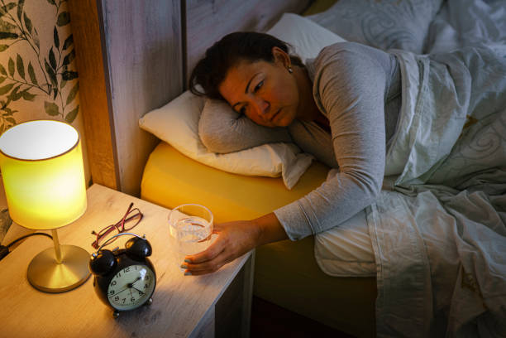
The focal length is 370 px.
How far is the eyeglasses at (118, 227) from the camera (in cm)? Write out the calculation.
Edges: (91, 245), (140, 209)
Physical size ≈ 16.3 cm
Size in pixels = √((140 - 91)² + (245 - 209)²) = 61 px
Depth = focal length · physical size / size in pixels = 370 · 16.3 / 61 = 98.9 cm
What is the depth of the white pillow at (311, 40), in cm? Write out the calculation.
Edges: (266, 32), (345, 40)
Physical size ≈ 34.4 cm
Size in pixels = √((345 - 266)² + (40 - 32)²) = 79 px
Depth = focal length · physical size / size in pixels = 370 · 34.4 / 79 = 161.1 cm
